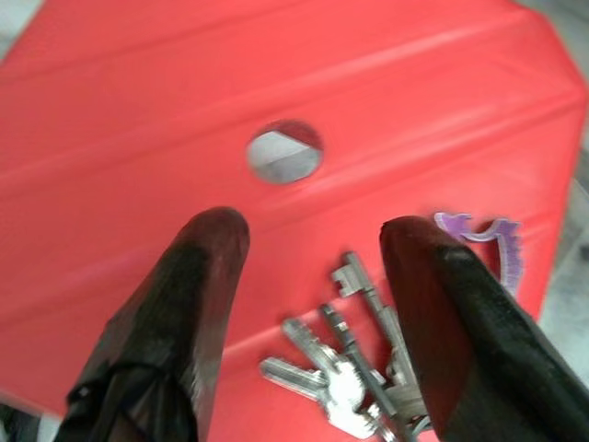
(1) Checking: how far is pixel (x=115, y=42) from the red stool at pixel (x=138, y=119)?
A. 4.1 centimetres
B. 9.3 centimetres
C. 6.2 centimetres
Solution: A.
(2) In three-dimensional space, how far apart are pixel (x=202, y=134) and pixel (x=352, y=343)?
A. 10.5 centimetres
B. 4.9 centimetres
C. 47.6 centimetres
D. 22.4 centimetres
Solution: A.
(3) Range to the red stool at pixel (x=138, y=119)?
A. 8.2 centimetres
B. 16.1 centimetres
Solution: B.
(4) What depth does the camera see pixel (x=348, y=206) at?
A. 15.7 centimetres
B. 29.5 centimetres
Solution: A.
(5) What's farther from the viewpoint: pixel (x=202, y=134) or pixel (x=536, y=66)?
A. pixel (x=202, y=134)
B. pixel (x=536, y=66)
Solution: B.
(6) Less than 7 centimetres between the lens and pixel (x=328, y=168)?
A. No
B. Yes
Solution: A.
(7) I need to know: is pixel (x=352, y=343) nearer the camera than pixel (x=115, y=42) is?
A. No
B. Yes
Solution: B.
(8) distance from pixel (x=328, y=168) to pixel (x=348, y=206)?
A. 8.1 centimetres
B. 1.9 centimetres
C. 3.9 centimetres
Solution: B.
